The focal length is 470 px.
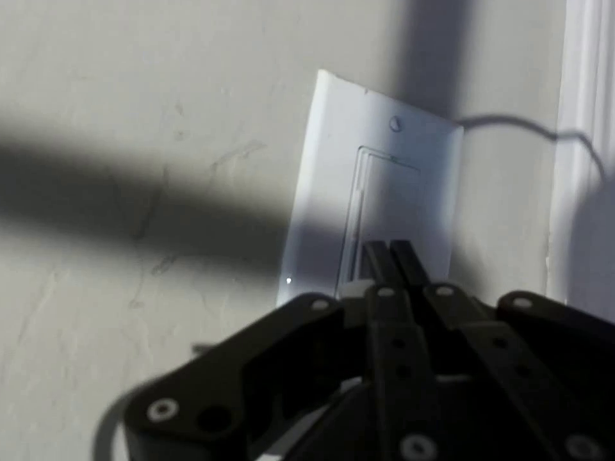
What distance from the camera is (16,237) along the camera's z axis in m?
0.150

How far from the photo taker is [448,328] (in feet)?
0.359

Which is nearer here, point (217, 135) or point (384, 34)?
point (217, 135)

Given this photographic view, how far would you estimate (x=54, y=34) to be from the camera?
16.1cm

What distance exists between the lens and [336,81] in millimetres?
205

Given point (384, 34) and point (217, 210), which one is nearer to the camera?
point (217, 210)

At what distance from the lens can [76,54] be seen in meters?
0.163

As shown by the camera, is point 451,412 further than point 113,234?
No

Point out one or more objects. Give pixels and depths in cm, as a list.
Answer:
- small round screw (394, 124): 21.5 cm
- flat white rocker (396, 192): 21.0 cm

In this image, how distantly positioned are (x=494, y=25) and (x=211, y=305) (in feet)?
0.688

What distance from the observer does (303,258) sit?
0.189 m

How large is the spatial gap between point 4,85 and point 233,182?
0.266 feet

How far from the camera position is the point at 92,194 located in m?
0.160

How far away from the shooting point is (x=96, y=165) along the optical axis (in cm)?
16.2

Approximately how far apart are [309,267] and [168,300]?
56 mm

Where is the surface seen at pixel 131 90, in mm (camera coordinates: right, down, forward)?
(-64, -51, 170)

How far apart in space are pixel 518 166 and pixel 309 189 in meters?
0.126

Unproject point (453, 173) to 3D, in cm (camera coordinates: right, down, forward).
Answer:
(7.1, -2.8, 22.8)
